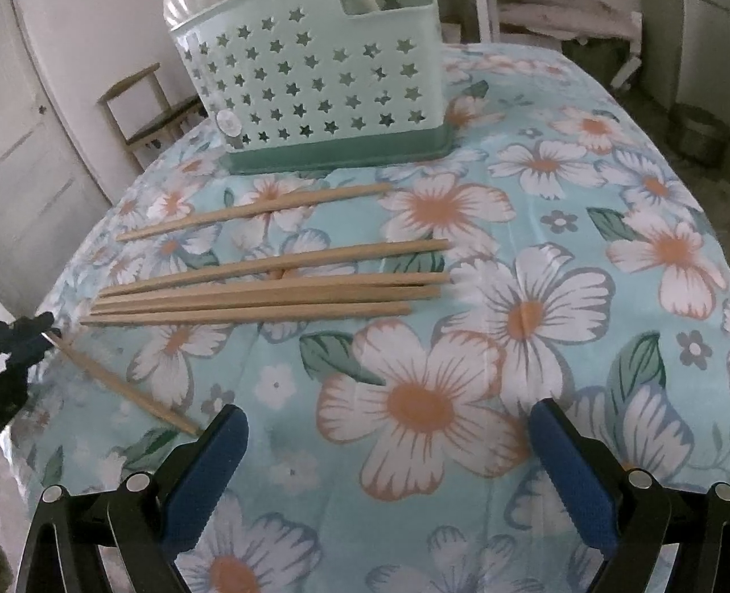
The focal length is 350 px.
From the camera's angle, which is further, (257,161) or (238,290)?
(257,161)

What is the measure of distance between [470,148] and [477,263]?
0.104 metres

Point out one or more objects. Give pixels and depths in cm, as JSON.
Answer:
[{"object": "flowered bench", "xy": [495, 337], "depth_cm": 11.7}, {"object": "mint-green star-perforated plastic caddy", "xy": [318, 75], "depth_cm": 18.0}]

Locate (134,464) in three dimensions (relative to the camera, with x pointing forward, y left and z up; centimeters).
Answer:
(11.6, 10.3, -7.1)

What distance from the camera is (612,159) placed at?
161mm

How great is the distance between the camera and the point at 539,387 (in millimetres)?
100

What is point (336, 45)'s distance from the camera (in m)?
0.162

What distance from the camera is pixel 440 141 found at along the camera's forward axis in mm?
208

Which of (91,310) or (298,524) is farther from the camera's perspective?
(91,310)

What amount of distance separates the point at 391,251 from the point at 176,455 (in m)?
0.119

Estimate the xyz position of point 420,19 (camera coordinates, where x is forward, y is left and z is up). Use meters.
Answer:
(0.144, -0.026, 0.150)

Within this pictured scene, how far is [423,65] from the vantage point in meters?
0.168

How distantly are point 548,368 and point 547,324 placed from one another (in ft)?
0.059

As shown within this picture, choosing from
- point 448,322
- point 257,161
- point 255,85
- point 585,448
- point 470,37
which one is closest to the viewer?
point 585,448

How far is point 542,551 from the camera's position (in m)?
0.067

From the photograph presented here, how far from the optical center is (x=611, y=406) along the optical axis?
0.287 feet

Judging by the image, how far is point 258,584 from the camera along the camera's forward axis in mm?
78

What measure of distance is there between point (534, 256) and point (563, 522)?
10.3 cm
